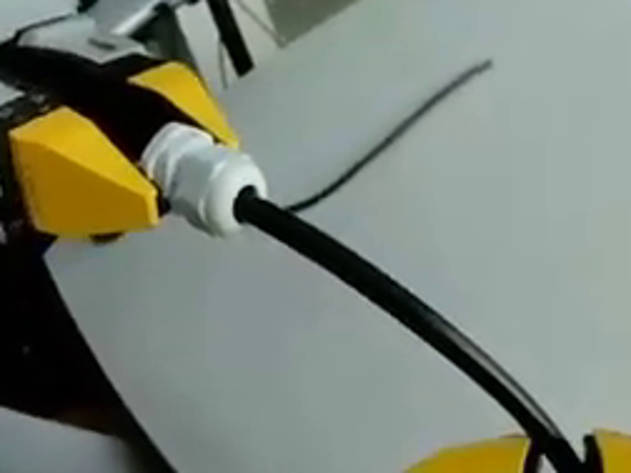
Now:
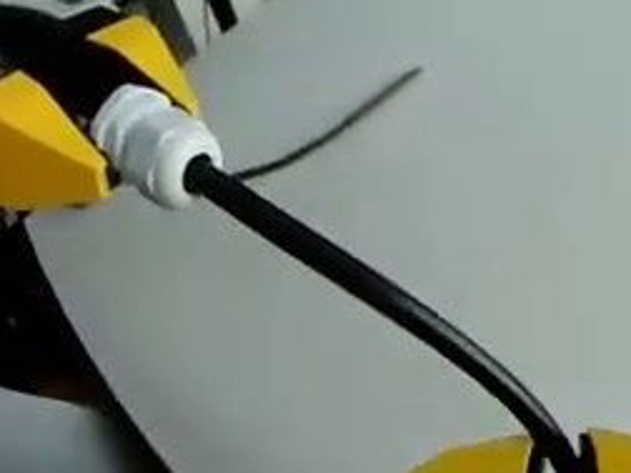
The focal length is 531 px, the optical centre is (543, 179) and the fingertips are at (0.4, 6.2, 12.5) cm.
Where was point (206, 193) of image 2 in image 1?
[252, 221]
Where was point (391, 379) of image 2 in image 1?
[416, 394]
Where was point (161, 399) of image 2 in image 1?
[178, 420]
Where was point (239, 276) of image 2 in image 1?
[262, 297]
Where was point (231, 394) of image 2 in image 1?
[255, 413]
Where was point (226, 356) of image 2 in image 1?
[252, 377]
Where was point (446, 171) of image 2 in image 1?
[470, 205]
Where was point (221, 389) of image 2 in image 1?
[245, 408]
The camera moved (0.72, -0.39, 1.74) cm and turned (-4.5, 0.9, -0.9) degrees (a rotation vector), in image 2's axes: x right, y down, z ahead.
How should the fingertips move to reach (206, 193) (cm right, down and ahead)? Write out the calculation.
Match in image 1: (252, 221)
Lens distortion: too large to triangulate
Estimated depth: about 8.9 cm
Right of the camera: about -6.6 cm
Down from the camera: about 0.3 cm
From the fingertips = (right, down, depth) - fingertips = (-6.6, 0.3, 8.9) - (0.4, 6.2, 12.5) = (-7.0, -5.9, -3.6) cm
Would closing now pinch that exact spot? no
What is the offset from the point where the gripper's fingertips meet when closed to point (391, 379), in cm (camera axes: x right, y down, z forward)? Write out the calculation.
Match in image 1: (416, 394)
Lens distortion: too large to triangulate
Estimated depth: about 25.0 cm
Right of the camera: about -7.7 cm
Down from the camera: about 10.2 cm
From the fingertips = (right, down, depth) - fingertips = (-7.7, 10.2, 25.0) - (0.4, 6.2, 12.5) = (-8.1, 4.0, 12.5) cm
Would closing now pinch that exact spot? no
